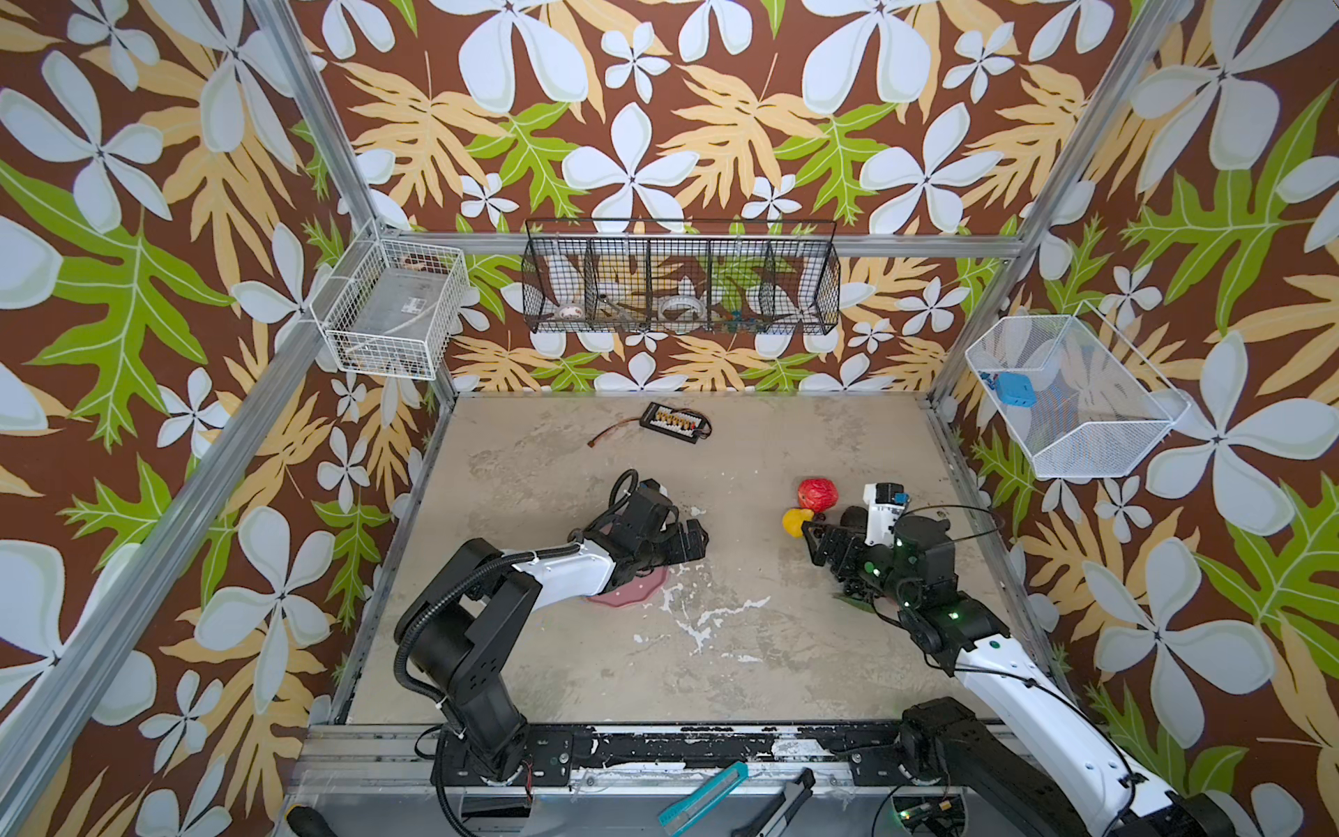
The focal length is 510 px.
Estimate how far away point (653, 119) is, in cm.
79.8
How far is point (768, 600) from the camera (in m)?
0.914
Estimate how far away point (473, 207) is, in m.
0.907
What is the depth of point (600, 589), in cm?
66.9
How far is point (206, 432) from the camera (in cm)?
59.7
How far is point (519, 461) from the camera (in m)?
1.104
